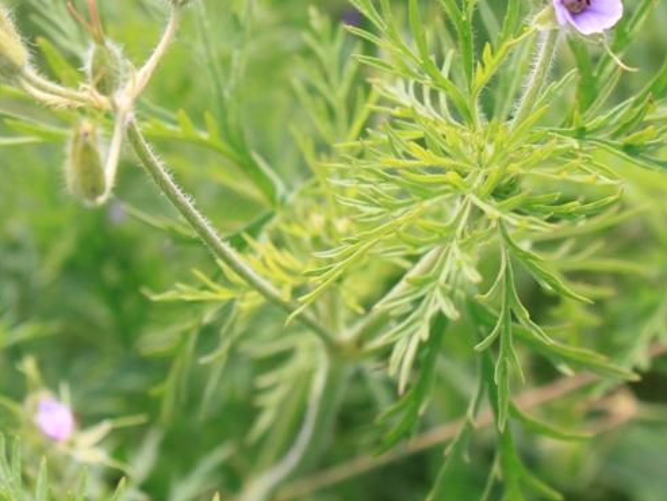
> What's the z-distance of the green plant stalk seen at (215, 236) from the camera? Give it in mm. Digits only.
240
